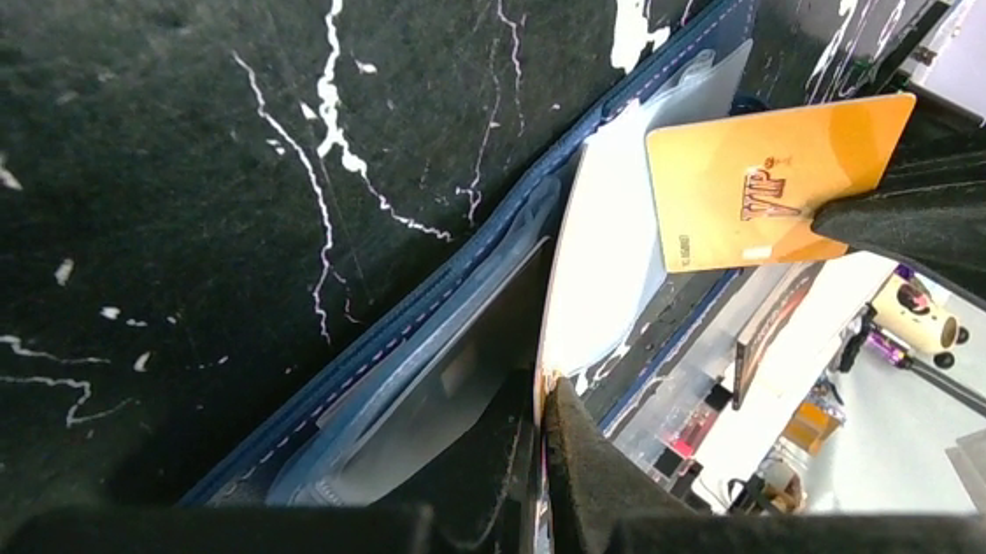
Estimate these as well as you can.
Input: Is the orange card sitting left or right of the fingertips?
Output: right
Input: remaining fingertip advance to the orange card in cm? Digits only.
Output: 4.7
